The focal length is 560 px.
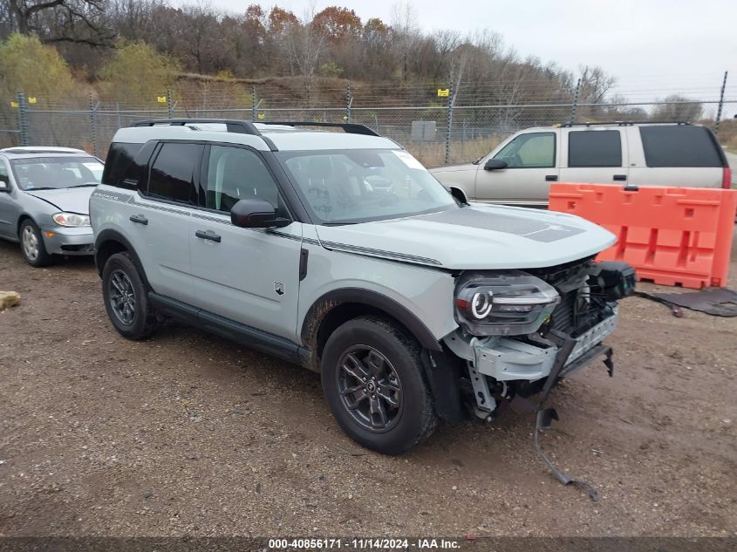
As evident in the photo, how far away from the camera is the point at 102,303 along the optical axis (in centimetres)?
636

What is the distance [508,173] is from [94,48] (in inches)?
2174

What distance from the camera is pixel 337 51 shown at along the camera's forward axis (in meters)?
53.2

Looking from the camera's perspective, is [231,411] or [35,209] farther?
[35,209]

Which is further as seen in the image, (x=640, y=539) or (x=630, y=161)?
(x=630, y=161)

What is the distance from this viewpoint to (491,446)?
3492 millimetres

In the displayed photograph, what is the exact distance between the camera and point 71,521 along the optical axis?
2795 millimetres

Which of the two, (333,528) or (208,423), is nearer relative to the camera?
(333,528)

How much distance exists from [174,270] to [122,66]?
29708 millimetres

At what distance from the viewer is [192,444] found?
11.5 ft

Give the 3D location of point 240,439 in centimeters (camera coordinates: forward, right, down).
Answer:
(356, -82, 104)

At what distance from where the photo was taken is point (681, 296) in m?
6.34

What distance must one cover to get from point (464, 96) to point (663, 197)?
1746 cm

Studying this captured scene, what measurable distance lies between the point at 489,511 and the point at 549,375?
77 centimetres

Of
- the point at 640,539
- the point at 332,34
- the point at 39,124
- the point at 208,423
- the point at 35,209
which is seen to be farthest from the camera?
the point at 332,34

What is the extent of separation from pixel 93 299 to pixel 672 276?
693 centimetres

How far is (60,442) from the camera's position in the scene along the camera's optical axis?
350 centimetres

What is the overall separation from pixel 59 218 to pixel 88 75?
50.6 m

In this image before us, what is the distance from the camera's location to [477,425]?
3.79 m

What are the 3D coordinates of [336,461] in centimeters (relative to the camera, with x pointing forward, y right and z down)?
(331, -19, 111)

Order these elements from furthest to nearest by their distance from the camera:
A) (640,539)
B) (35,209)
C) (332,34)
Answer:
(332,34) → (35,209) → (640,539)

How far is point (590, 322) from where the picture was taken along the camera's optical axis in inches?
137

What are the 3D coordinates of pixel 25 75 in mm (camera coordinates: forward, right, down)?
(26016, -16021, -9376)
